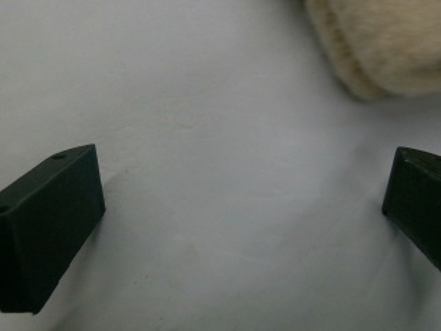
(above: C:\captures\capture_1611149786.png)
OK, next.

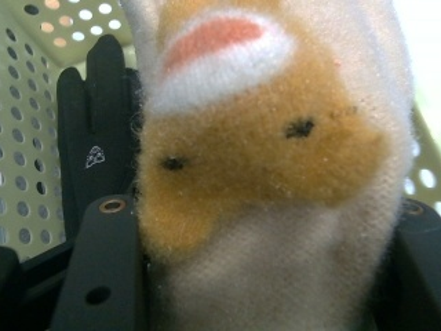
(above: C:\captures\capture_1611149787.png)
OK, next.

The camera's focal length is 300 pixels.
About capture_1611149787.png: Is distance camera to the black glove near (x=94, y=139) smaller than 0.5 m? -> yes
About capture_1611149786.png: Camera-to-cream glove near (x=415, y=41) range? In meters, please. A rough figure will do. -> about 0.09 m
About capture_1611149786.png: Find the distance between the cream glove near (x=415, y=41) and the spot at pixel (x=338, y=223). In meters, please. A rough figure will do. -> about 0.06 m
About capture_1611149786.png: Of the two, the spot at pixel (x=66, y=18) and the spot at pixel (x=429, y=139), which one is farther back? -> the spot at pixel (x=66, y=18)
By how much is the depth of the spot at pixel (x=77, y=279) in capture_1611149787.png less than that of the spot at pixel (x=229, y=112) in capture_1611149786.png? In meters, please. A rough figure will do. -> 0.06 m
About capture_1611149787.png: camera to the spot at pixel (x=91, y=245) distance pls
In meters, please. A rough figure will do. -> about 0.07 m
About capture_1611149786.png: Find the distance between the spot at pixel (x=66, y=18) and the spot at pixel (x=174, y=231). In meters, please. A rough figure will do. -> about 0.11 m
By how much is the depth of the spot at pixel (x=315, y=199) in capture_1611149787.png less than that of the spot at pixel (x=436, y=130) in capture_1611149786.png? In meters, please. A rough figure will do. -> 0.05 m
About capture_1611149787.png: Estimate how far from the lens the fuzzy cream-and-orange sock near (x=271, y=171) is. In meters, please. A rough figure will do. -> about 0.06 m
